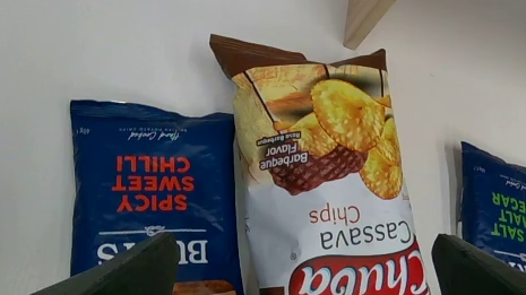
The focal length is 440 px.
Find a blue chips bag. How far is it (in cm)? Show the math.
Position in the image: (155, 170)
Edges: (73, 228), (235, 215)
Size in pixels = sqrt((235 - 73)^2 + (228 - 215)^2) = 163 px
True size: about 12.1 cm
Distance from the camera = focal length * true size / size in pixels = 440 * 12.1 / 163 = 32.7 cm
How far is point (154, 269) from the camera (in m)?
0.126
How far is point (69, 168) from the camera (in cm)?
35.0
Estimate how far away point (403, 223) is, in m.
0.366
